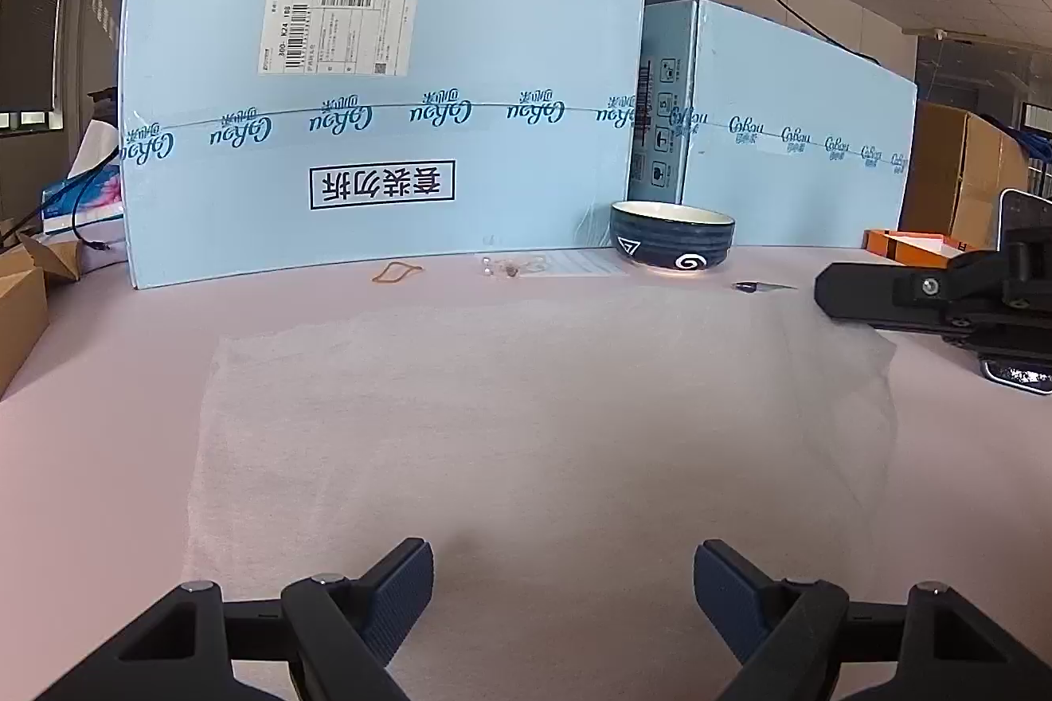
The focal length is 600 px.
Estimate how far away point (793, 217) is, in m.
0.694
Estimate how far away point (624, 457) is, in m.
0.240
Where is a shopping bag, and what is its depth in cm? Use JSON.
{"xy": [543, 432], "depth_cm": 25.4}
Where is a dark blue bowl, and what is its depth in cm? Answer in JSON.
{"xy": [672, 235], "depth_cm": 47.6}
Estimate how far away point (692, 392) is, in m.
0.299
